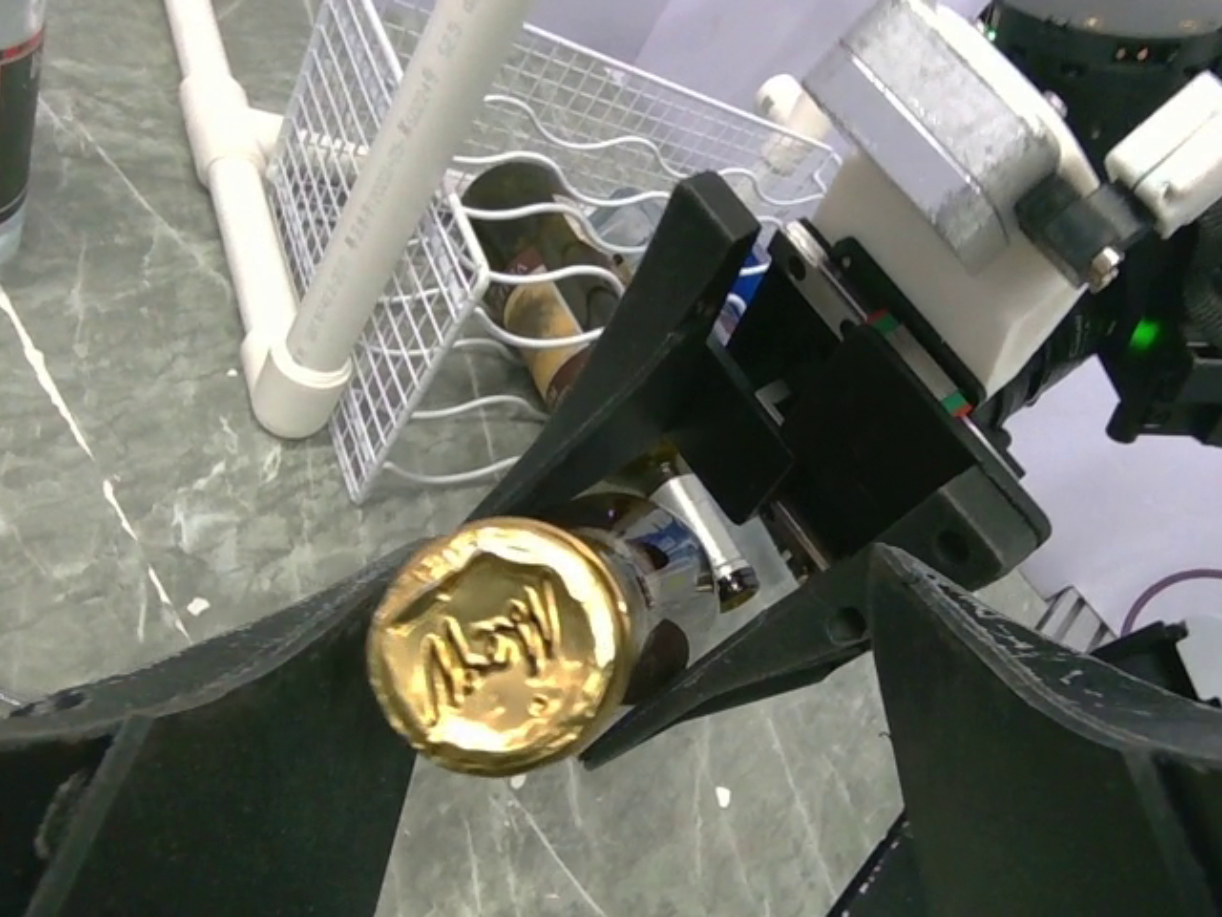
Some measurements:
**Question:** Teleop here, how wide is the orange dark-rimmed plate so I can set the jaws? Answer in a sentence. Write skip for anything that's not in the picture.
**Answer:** skip

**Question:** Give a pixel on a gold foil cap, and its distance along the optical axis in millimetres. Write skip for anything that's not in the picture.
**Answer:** (501, 648), 91 millimeters

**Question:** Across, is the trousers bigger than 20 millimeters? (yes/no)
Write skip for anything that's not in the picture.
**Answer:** skip

